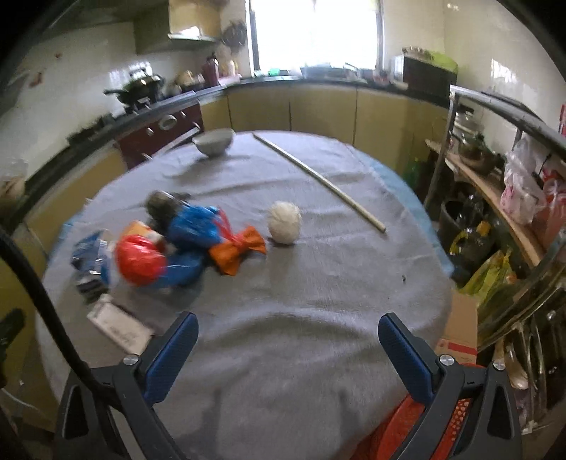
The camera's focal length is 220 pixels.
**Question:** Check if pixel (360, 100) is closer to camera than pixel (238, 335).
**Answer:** No.

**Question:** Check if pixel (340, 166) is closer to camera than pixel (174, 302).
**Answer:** No.

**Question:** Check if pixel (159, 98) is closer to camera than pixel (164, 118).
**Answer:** No.

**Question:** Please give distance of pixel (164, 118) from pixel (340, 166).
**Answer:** 79.4 cm.

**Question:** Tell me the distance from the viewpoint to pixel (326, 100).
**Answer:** 111.3 cm.

